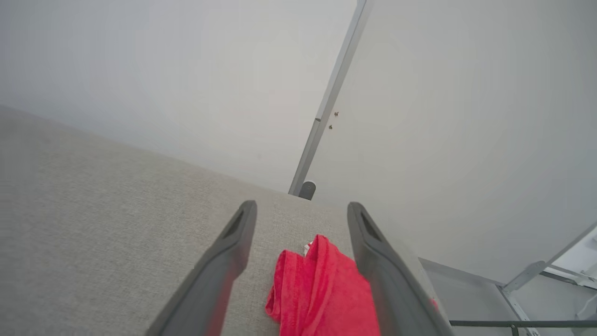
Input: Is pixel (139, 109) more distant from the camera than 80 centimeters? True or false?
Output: False
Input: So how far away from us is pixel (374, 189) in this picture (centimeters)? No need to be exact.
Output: 63 centimeters
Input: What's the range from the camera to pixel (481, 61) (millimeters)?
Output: 463 millimeters
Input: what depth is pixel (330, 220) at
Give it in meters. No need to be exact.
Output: 0.39 meters
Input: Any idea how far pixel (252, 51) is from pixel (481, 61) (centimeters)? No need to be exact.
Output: 47 centimeters
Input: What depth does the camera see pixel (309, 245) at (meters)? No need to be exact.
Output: 0.31 meters
